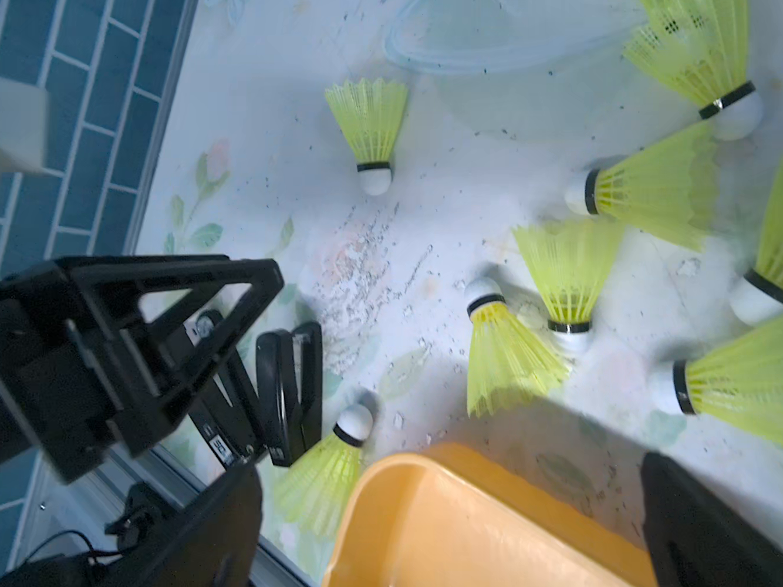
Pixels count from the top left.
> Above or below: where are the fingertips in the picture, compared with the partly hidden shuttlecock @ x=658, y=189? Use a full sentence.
The fingertips appear below the partly hidden shuttlecock @ x=658, y=189 in the picture.
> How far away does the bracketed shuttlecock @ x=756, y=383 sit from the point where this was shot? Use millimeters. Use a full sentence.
From the viewpoint of this photo, the bracketed shuttlecock @ x=756, y=383 is 188 mm away.
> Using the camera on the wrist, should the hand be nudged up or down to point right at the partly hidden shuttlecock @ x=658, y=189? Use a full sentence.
Per the wrist feed, pointing the jaws at the partly hidden shuttlecock @ x=658, y=189 needs a move up.
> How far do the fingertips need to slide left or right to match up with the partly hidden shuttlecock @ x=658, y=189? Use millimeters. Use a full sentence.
Seen from the wrist camera, the partly hidden shuttlecock @ x=658, y=189 is offset from the fingertips by 114 mm right.
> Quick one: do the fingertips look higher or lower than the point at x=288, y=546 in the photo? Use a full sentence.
In the photo, the fingertips appear higher than the point at x=288, y=546.
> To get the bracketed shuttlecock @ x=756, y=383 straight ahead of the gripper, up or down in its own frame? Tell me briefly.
The gripper should go down.
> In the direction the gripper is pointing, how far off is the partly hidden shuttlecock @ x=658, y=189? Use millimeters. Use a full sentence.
The remaining forward travel before the fingers are even with the partly hidden shuttlecock @ x=658, y=189 is 135 mm.
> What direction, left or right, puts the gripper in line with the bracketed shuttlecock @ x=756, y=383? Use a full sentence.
From the hand's current position, the bracketed shuttlecock @ x=756, y=383 is to the right.
